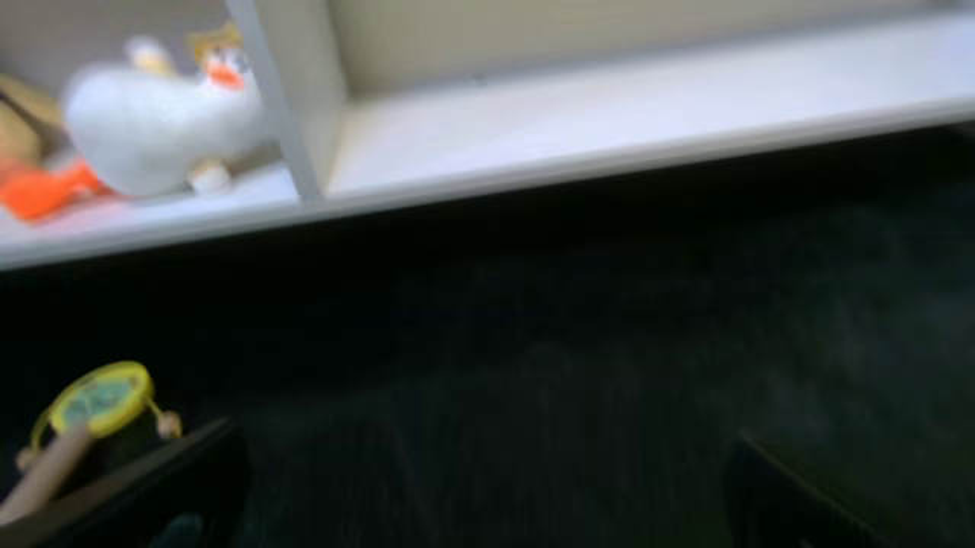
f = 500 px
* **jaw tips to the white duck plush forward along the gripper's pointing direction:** 197 millimeters.
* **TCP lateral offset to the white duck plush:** 194 millimeters to the left.
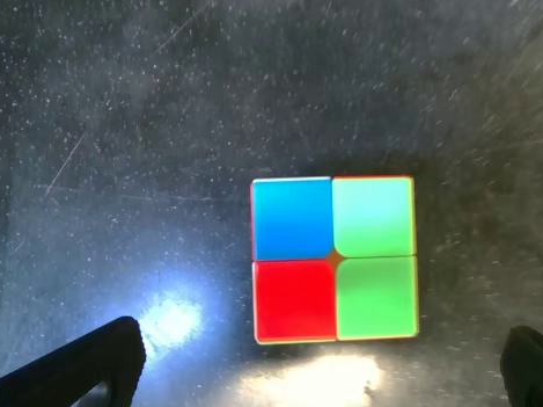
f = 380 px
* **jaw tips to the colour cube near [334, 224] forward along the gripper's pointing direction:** 27 millimeters.
